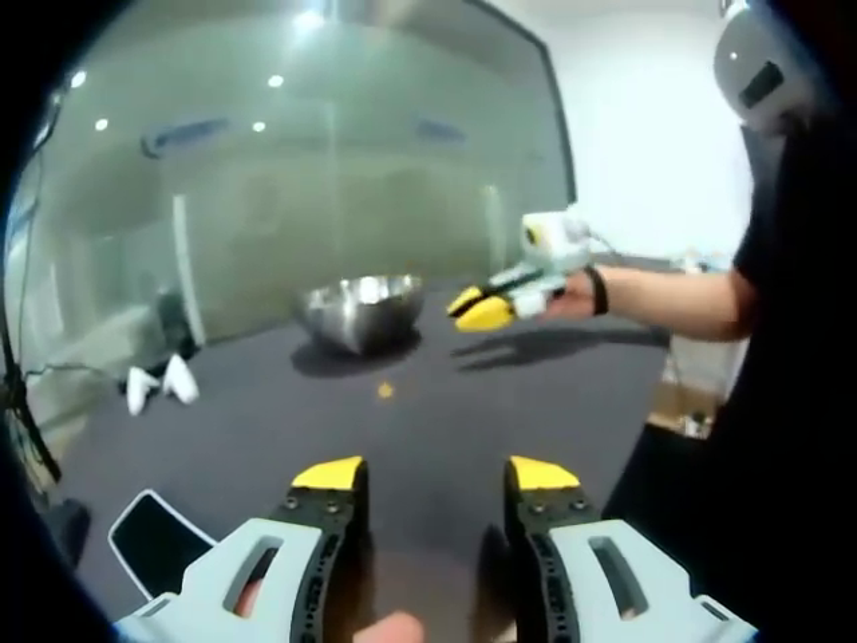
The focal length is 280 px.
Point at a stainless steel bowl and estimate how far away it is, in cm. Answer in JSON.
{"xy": [360, 312], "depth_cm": 33.0}
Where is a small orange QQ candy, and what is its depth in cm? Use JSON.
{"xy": [384, 390], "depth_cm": 30.1}
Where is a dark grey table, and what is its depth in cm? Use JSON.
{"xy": [443, 403], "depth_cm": 26.8}
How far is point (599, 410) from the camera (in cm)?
22.3
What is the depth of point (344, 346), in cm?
35.8
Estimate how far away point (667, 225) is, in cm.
108.9
